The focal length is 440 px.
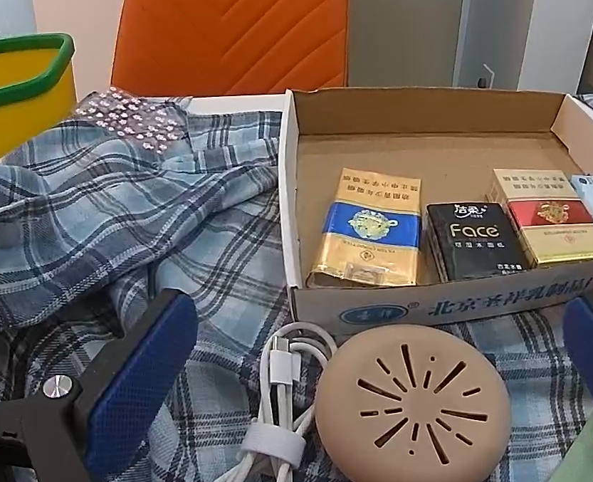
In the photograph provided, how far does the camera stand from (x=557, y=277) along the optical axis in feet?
0.615

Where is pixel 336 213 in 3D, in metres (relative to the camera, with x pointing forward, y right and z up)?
(0.240, 0.022, 0.015)

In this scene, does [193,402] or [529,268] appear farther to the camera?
[529,268]

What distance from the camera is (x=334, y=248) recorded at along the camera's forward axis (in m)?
0.224

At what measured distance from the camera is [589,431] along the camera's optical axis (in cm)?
15.3

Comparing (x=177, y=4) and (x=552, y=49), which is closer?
(x=177, y=4)

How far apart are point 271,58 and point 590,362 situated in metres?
0.546

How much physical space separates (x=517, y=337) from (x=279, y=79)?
0.464 metres

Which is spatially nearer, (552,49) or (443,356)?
(443,356)

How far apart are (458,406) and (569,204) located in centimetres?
15.7

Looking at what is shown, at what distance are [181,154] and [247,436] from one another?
0.763ft

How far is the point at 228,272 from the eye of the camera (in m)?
0.248

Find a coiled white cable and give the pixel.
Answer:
(255, 468)

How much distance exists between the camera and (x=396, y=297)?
0.189 metres

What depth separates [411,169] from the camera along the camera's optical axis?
0.300 metres

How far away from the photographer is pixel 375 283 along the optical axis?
0.210m

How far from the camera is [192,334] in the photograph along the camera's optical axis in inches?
4.52

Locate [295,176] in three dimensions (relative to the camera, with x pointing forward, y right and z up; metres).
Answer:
(0.295, -0.001, 0.043)
